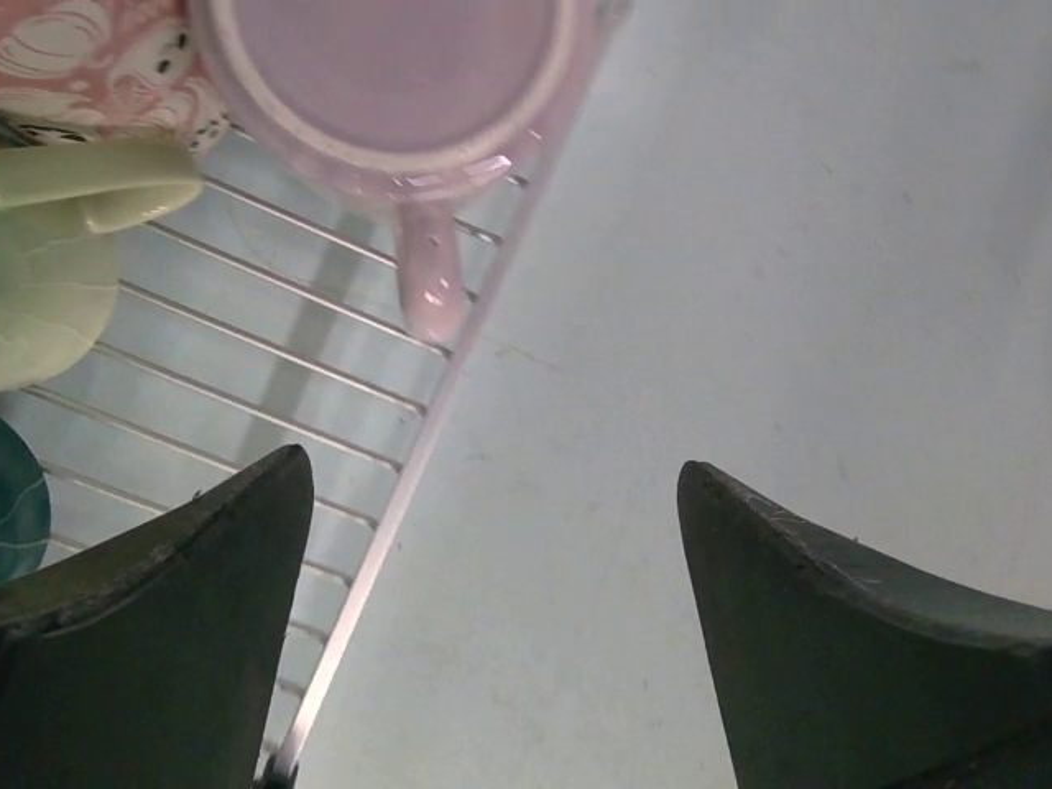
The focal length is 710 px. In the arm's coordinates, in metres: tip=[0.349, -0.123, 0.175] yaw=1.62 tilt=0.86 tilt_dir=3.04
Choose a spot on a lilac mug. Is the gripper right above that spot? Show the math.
Lilac mug: pixel (390, 83)
Where the gripper would land: (431, 424)
Error right in the picture ~ -0.018 m
Error up in the picture ~ 0.096 m
Picture right, in the arm's axes = (cos(yaw), sin(yaw)) = (cos(1.62), sin(1.62)) = (-0.049, 0.999)
Picture up, in the arm's axes = (-sin(yaw), cos(yaw)) = (-0.999, -0.049)
Move = error right * picture right + error up * picture up = -0.018 * (-0.049, 0.999) + 0.096 * (-0.999, -0.049) = (-0.095, -0.023) m
New position = tip + move = (0.349, -0.123) + (-0.095, -0.023) = (0.254, -0.146) m
Length of the move = sqrt((-0.095)**2 + (-0.023)**2) = 0.098 m
Lined up (within 0.02 m)? 0.098 >= 0.02, so no
